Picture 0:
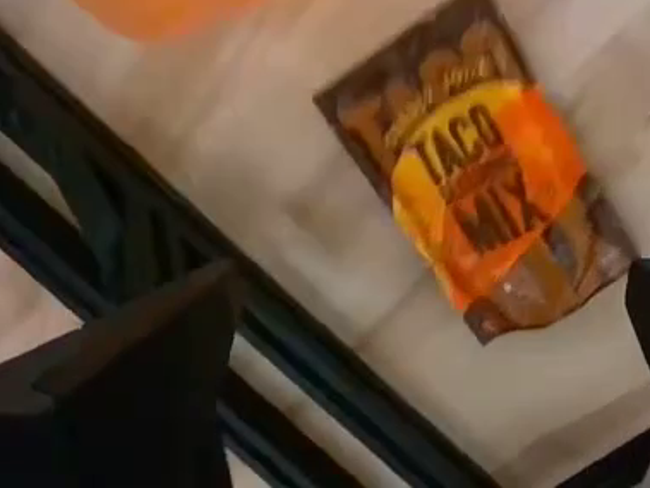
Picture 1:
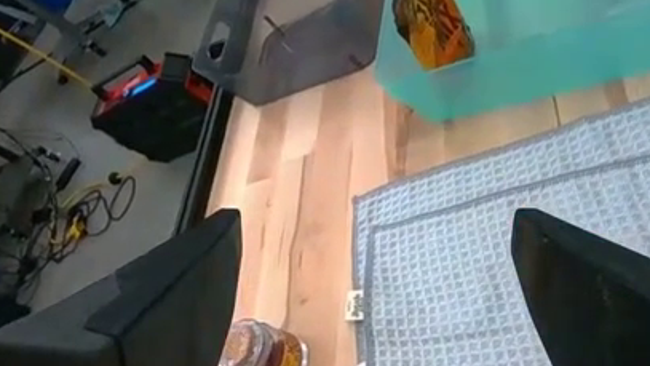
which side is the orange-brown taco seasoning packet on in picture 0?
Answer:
right
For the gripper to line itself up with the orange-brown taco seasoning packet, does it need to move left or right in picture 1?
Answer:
right
